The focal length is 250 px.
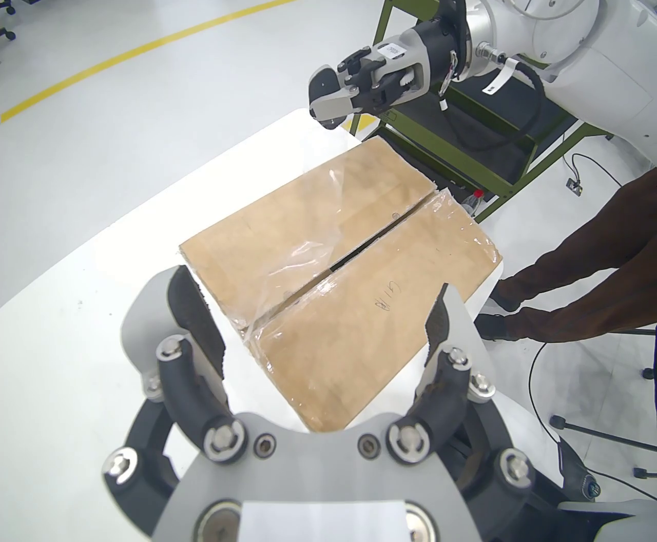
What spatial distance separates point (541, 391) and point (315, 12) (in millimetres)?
3093

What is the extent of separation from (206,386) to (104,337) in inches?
16.33

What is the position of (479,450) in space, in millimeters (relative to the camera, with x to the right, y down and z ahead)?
(49, 55, 71)

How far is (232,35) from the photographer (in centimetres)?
168.2

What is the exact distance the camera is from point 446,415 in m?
0.067

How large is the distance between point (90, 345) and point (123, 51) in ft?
7.201

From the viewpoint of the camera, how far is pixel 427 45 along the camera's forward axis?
21.5cm

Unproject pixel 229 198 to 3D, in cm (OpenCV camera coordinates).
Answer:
(-17.2, -14.1, 46.4)

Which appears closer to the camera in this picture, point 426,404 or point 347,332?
point 426,404

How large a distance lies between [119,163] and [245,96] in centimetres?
81.9

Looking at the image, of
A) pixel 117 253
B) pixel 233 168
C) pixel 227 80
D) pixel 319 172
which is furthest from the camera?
pixel 227 80

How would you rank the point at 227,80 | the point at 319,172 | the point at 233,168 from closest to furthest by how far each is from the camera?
the point at 319,172 → the point at 233,168 → the point at 227,80

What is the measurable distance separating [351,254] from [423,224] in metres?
0.104

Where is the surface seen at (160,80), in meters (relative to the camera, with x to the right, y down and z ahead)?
(-0.986, -1.188, 1.423)

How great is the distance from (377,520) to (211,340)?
8.0 cm

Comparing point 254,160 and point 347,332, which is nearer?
point 347,332

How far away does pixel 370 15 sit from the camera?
206.2 centimetres

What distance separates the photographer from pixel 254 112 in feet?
4.663

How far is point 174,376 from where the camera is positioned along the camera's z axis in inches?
2.60

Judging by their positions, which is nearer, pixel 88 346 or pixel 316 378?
pixel 316 378

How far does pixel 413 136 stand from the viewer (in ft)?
2.937

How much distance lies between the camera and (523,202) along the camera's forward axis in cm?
140.7

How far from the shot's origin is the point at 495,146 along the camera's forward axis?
0.918 meters
